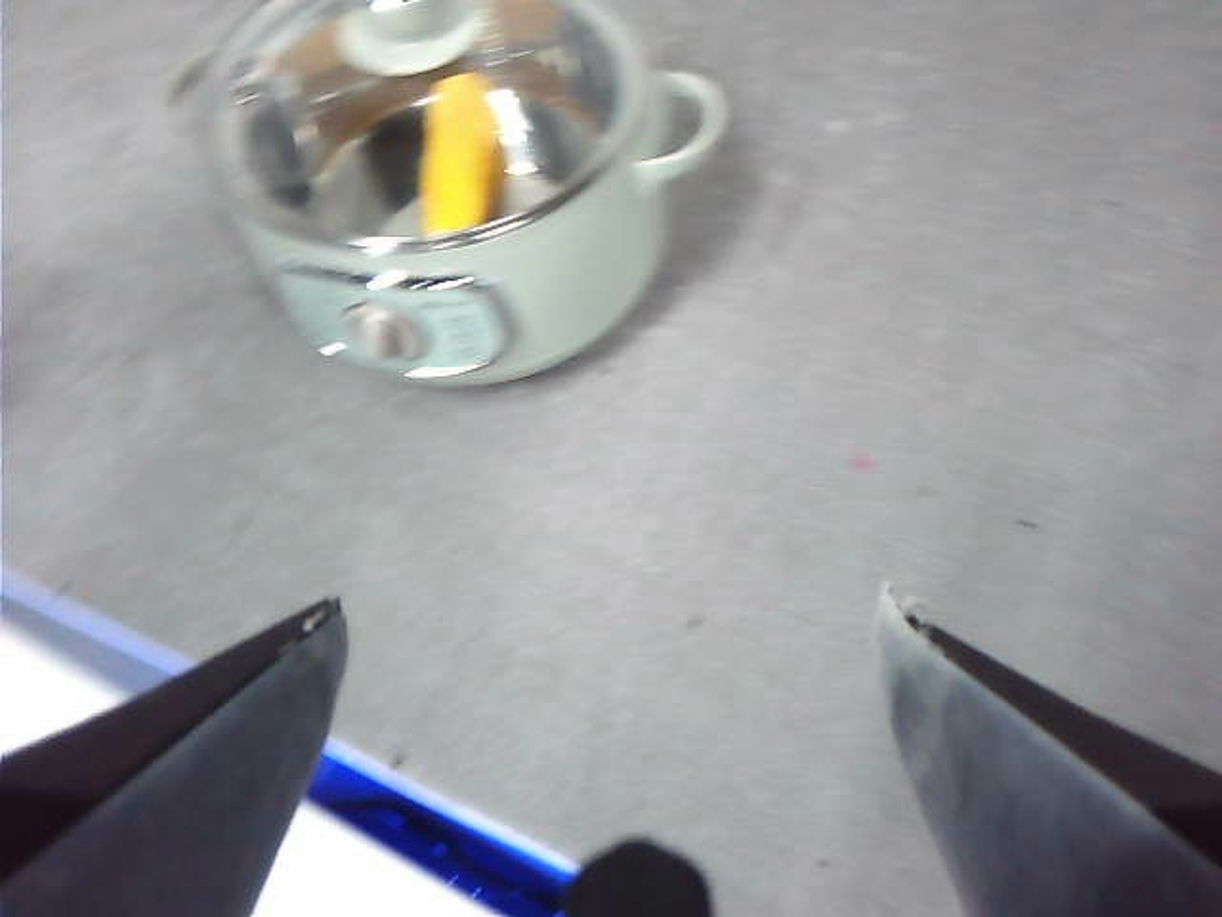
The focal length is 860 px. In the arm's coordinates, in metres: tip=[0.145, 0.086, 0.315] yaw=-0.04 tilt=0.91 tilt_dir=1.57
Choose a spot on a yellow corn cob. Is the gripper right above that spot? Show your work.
Yellow corn cob: pixel (464, 163)
Spot straight below the gripper: (647, 850)
Error right in the image ≈ -0.102 m
Error up in the image ≈ 0.350 m
Image right, in the arm's axes = (cos(yaw), sin(yaw)) = (cos(-0.04), sin(-0.04)) = (0.999, -0.040)
Image up, in the arm's axes = (-sin(yaw), cos(yaw)) = (0.040, 0.999)
Move = error right × image right + error up × image up = -0.102 × (0.999, -0.040) + 0.350 × (0.040, 0.999) = (-0.088, 0.354) m
New position = tip + move = (0.145, 0.086) + (-0.088, 0.354) = (0.057, 0.440) m
Length of the move = √((-0.088)² + 0.354²) = 0.365 m
Lined up (within 0.02 m)? 0.365 ≥ 0.02, so no
